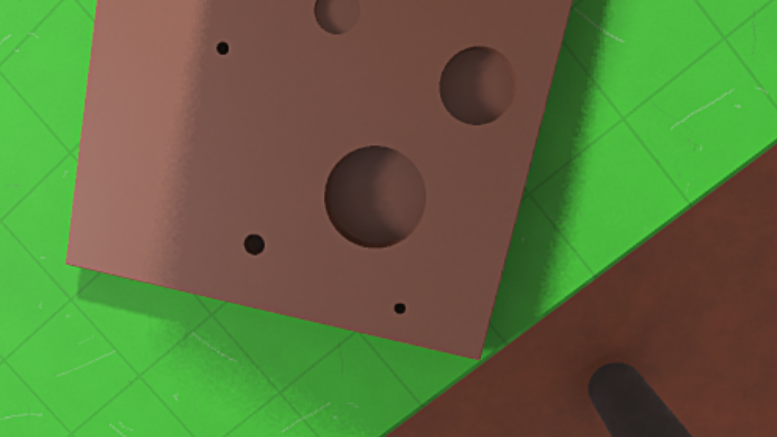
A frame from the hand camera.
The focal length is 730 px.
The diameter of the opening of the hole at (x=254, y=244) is 7 mm.
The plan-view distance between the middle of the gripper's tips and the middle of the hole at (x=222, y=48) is 90 mm.
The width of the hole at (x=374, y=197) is 34 mm.
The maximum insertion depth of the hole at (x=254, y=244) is 11 mm.
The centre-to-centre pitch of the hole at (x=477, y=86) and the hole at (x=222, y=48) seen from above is 84 mm.
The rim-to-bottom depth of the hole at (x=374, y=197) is 12 mm.
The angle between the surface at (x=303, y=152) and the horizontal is 0 degrees.
